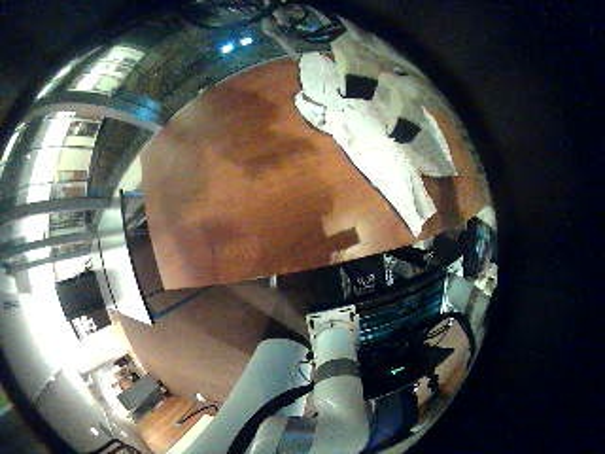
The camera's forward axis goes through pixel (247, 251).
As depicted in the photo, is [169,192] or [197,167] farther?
[169,192]

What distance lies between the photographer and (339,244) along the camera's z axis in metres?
0.24

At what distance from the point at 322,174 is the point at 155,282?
2151mm

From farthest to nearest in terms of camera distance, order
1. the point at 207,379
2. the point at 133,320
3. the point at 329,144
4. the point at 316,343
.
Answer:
1. the point at 133,320
2. the point at 207,379
3. the point at 316,343
4. the point at 329,144

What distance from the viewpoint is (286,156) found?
24.8 centimetres

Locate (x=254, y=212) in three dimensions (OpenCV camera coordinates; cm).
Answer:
(1.8, -8.4, 29.8)

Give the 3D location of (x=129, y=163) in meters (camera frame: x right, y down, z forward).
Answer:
(-1.149, -0.871, 0.984)

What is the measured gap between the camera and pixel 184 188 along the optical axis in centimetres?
36.7

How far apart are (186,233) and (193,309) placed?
4.696 feet

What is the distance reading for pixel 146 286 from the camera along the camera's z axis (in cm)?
189.4

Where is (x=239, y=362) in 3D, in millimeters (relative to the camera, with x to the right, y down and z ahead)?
(-82, 1304, 1401)

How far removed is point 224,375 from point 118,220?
2.20m

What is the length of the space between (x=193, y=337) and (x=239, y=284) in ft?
3.73

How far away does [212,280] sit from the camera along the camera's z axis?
0.38 m

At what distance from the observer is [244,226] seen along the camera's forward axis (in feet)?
1.02

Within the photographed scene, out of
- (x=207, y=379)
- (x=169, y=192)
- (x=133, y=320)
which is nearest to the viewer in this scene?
(x=169, y=192)

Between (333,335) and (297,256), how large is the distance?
0.688 ft

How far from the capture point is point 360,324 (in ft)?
0.90

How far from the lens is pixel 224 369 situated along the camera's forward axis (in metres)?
1.55

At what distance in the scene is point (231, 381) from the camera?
1545 millimetres

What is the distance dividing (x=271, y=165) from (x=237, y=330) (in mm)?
1440

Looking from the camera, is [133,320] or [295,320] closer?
[295,320]

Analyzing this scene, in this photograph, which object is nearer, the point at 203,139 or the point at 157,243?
the point at 203,139
